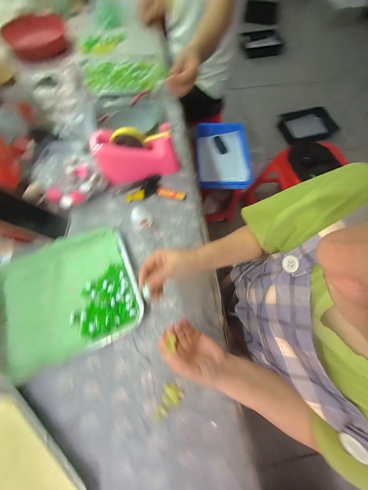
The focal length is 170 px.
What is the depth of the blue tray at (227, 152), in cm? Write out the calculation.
Edges: (224, 123), (224, 189)
Actual size ~ 32.2 cm
Size in the image = 189 - 123 = 66 px
Distance = focal length * actual size / size in the image = 170 * 32.2 / 66 = 82.9 cm
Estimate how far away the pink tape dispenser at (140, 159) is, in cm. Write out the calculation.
Edges: (95, 159), (173, 142)
Actual size ~ 20.2 cm
Size in the image = sqrt((173 - 95)**2 + (159 - 142)**2) = 80 px
Distance = focal length * actual size / size in the image = 170 * 20.2 / 80 = 42.9 cm
